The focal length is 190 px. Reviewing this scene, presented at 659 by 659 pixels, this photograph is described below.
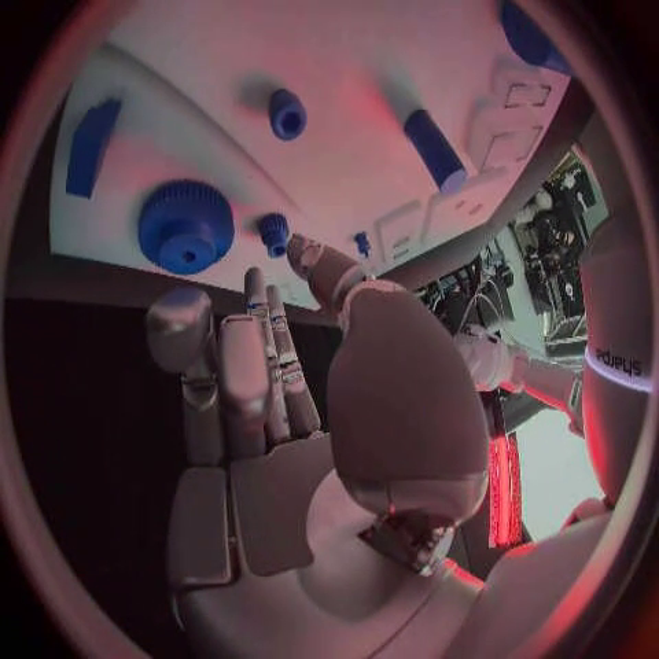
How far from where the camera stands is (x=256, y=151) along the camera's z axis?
0.076 m

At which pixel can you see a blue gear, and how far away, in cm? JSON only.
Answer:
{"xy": [186, 225], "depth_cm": 7.6}

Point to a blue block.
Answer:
(92, 144)

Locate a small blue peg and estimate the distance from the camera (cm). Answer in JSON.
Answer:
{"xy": [275, 234], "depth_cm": 12.4}

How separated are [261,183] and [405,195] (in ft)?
0.424

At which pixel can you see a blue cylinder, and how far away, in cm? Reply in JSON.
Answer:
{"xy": [434, 147], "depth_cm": 6.6}

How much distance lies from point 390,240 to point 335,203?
107 millimetres

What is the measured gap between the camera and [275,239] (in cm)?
12.5

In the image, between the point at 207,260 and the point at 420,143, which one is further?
the point at 207,260

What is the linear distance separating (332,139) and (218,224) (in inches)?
2.98

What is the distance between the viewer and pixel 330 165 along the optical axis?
100 mm

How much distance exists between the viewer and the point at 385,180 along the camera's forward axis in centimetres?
12.4

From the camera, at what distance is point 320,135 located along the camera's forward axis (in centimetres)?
7.9

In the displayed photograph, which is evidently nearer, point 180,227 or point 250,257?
point 180,227

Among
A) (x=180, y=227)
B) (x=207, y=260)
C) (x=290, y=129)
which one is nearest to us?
(x=290, y=129)

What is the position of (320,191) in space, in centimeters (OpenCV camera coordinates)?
(-0.2, -7.8, 11.8)

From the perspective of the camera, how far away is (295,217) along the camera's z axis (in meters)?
0.138

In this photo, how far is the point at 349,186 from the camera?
12.2 cm

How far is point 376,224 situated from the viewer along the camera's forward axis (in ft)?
0.599

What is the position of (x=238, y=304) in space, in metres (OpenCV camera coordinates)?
(-0.125, -0.028, 0.252)

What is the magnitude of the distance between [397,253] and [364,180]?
0.156m
